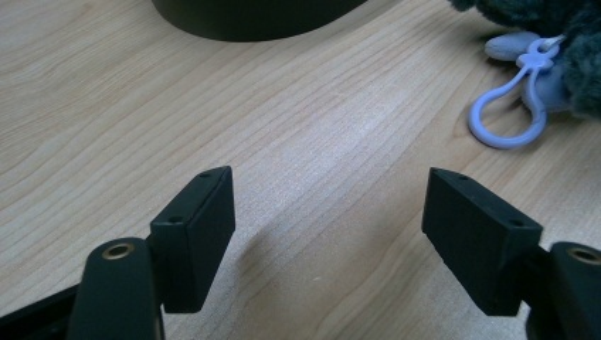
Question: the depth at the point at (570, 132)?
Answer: about 130 mm

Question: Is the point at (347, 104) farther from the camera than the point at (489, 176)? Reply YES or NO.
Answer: YES

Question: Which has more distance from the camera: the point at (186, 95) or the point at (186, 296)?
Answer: the point at (186, 95)

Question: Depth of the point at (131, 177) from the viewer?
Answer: about 131 mm

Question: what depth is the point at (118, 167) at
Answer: about 134 mm

